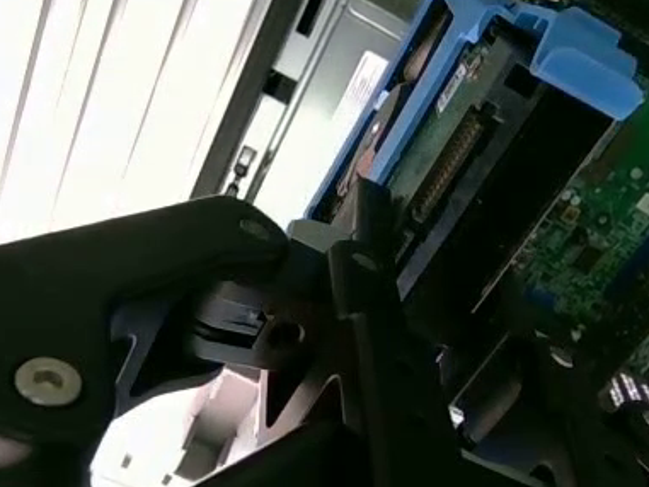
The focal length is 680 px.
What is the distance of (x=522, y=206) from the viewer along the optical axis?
5.07 inches

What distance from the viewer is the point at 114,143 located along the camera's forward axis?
1.558 feet

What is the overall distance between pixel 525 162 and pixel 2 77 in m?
0.429

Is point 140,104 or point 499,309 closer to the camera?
point 499,309

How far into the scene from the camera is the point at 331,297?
0.359 ft

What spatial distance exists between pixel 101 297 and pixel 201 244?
0.068 feet

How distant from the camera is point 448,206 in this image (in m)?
0.133

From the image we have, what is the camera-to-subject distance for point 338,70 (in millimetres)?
282

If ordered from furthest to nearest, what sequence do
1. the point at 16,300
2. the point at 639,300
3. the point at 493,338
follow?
the point at 639,300 → the point at 493,338 → the point at 16,300

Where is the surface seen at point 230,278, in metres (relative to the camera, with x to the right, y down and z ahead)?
(-0.014, 0.005, 0.104)

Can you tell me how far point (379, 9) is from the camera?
0.271 m

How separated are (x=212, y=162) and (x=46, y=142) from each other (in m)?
0.238

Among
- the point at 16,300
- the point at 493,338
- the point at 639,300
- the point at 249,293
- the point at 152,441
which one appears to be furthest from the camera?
the point at 152,441

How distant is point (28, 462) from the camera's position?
0.066 m

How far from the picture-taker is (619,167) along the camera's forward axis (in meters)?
0.425

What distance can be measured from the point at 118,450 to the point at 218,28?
0.380 m

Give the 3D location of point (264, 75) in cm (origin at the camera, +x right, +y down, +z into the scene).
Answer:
(-2.3, -6.6, 27.7)

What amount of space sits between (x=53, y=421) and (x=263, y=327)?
0.149 feet

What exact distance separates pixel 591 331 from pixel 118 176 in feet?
1.141

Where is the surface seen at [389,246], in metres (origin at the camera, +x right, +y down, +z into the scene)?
(0.012, 0.001, 0.126)

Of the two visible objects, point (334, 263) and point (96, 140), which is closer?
point (334, 263)

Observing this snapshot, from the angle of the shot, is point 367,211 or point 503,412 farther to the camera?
point 367,211

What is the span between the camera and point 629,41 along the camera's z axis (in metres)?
0.392
